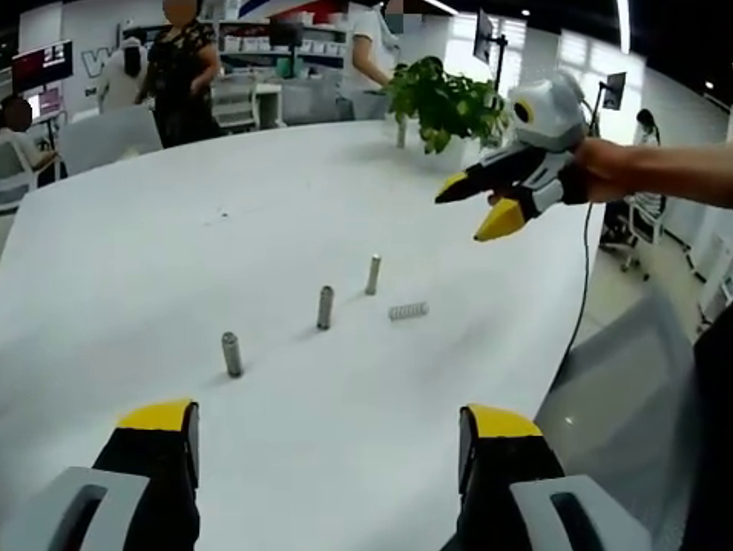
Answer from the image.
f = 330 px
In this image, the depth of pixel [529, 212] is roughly 26.4 centimeters.
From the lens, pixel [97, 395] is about 23.3 centimeters away.
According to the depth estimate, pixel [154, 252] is 43.8 centimeters from the camera.
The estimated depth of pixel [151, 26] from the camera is 319.8 centimeters.
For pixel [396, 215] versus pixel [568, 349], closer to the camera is pixel [568, 349].
